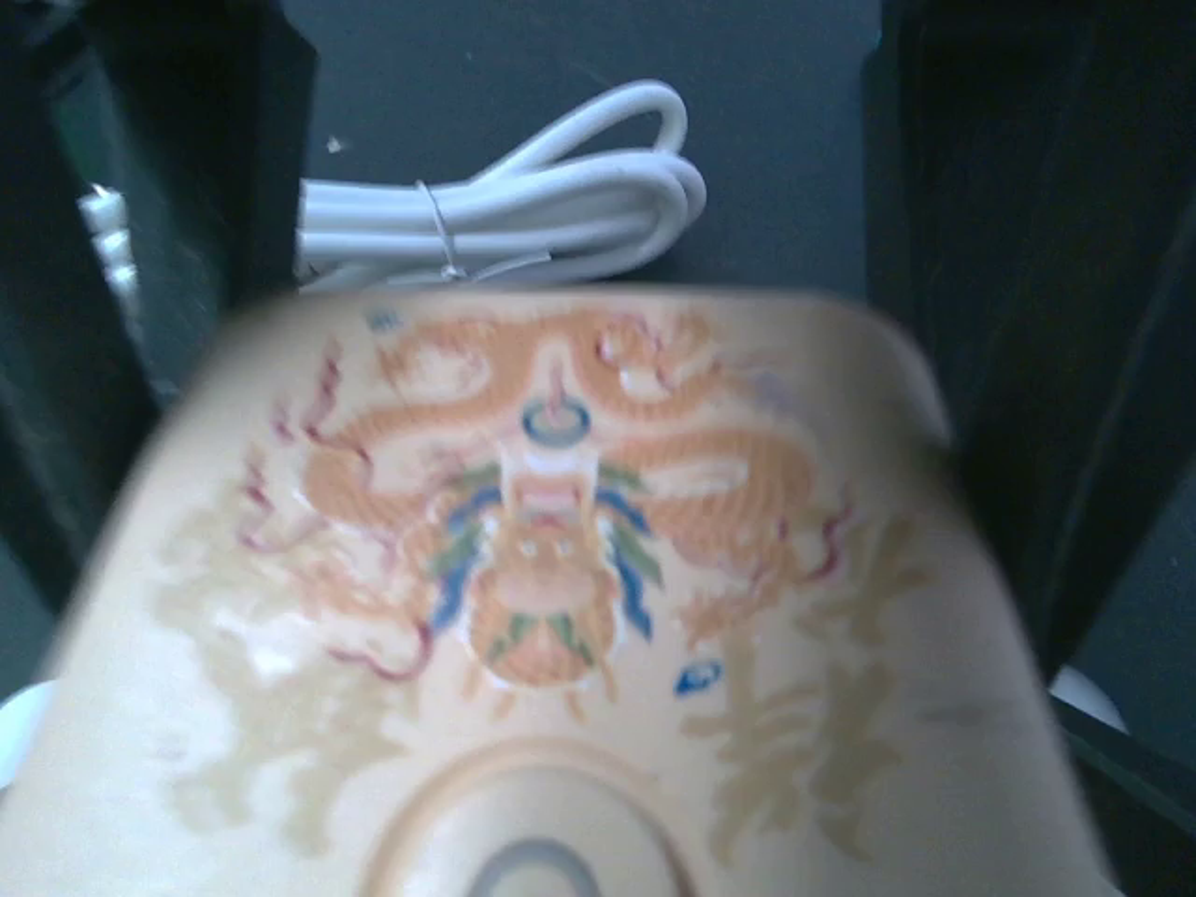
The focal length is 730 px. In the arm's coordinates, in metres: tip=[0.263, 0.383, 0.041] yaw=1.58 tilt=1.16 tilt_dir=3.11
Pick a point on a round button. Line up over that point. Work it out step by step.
Round button: at (529, 832)
Spot straight below the gripper: (611, 705)
Gap right in the picture ≈ -0.009 m
Gap up in the picture ≈ -0.028 m
Picture right, in the arm's axes = (cos(yaw), sin(yaw)) = (cos(1.58), sin(1.58)) = (-0.009, 1.000)
Picture up, in the arm's axes = (-sin(yaw), cos(yaw)) = (-1.000, -0.009)
Move = gap right × picture right + gap up × picture up = -0.009 × (-0.009, 1.000) + (-0.028) × (-1.000, -0.009) = (0.028, -0.009) m
New position = tip + move = (0.263, 0.383) + (0.028, -0.009) = (0.291, 0.374) m
Distance to move = √(0.028² + (-0.009)²) = 0.029 m
Lined up before the move (within 0.02 m)? 0.029 ≥ 0.02, so no
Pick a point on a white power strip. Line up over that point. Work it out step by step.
White power strip: at (546, 215)
Spot straight below the gripper: (611, 705)
Gap right in the picture ≈ -0.015 m
Gap up in the picture ≈ 0.137 m
Picture right, in the arm's axes = (cos(yaw), sin(yaw)) = (cos(1.58), sin(1.58)) = (-0.009, 1.000)
Picture up, in the arm's axes = (-sin(yaw), cos(yaw)) = (-1.000, -0.009)
Move = gap right × picture right + gap up × picture up = -0.015 × (-0.009, 1.000) + 0.137 × (-1.000, -0.009) = (-0.137, -0.016) m
New position = tip + move = (0.263, 0.383) + (-0.137, -0.016) = (0.126, 0.367) m
Distance to move = √((-0.137)² + (-0.016)²) = 0.138 m
Lined up before the move (within 0.02 m)? 0.138 ≥ 0.02, so no
